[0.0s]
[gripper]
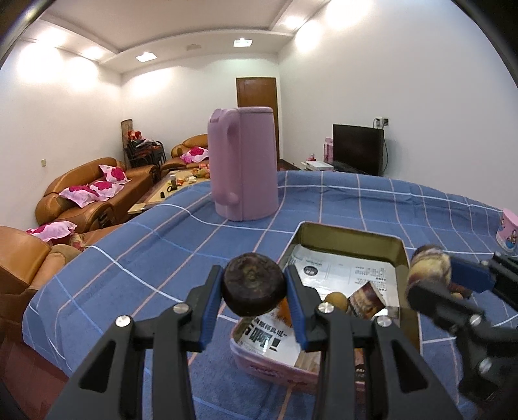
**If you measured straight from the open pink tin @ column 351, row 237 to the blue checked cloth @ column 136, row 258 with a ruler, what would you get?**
Somewhere around 31.1 centimetres.

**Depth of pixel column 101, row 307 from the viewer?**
The camera is 16.9 centimetres from pixel column 101, row 307.

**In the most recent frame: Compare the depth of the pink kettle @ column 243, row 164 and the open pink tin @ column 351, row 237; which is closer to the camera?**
The open pink tin is nearer.

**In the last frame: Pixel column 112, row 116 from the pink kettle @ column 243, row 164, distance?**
430.3 centimetres

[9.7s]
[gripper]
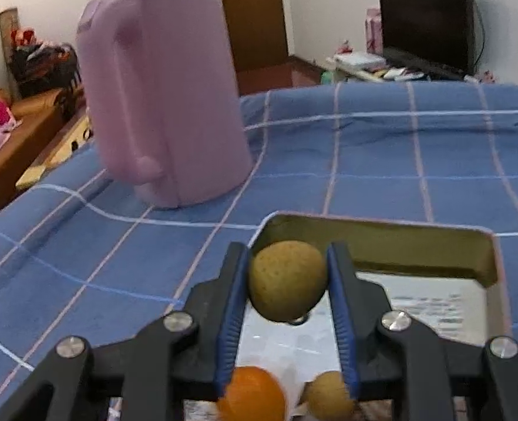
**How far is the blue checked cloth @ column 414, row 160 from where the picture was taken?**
It's about 34.9 centimetres away.

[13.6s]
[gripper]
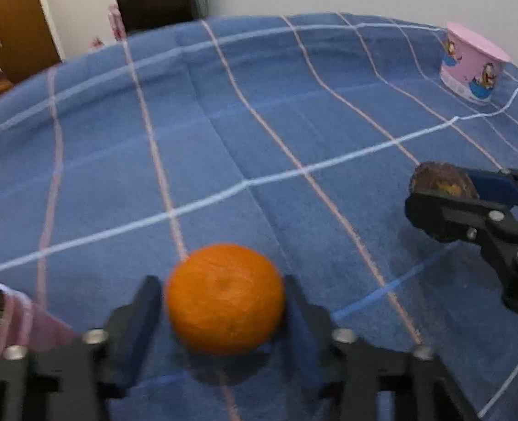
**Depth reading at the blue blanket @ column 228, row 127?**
It's 21.7 centimetres away.

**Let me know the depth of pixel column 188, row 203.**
About 16.6 centimetres.

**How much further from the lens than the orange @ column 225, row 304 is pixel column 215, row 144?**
That's about 11.3 centimetres.

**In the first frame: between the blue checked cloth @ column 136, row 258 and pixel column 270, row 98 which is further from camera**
Pixel column 270, row 98, it's more distant.

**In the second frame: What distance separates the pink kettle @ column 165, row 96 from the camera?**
29.9 centimetres or so.

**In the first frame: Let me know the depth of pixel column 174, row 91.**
I'd say 330.1 centimetres.

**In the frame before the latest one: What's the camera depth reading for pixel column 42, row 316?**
Around 23.6 centimetres.

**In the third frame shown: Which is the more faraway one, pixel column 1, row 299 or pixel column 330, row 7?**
My answer is pixel column 330, row 7.

